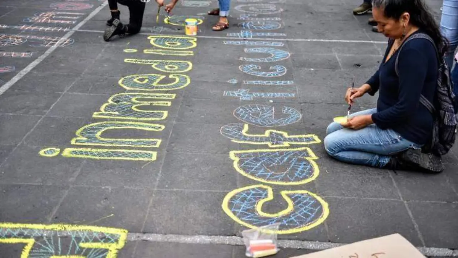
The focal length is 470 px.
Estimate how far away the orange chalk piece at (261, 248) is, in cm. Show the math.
Edge pixels: (249, 249), (276, 246)
Physical size ≈ 15.9 cm
Apparent size = √((276 − 249)² + (249 − 246)²) = 27 px
Distance = focal length × physical size / apparent size = 470 × 15.9 / 27 = 276.8 cm
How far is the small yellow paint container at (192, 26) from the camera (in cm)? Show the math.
Edge pixels: (191, 18), (191, 35)
Physical size ≈ 25.9 cm
Apparent size = 35 − 18 = 17 px
Distance = focal length × physical size / apparent size = 470 × 25.9 / 17 = 716.1 cm
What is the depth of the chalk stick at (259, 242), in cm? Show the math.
Edge pixels: (249, 242), (273, 241)
Physical size ≈ 14.0 cm
Apparent size = √((273 − 249)² + (242 − 241)²) = 24 px
Distance = focal length × physical size / apparent size = 470 × 14.0 / 24 = 274.2 cm
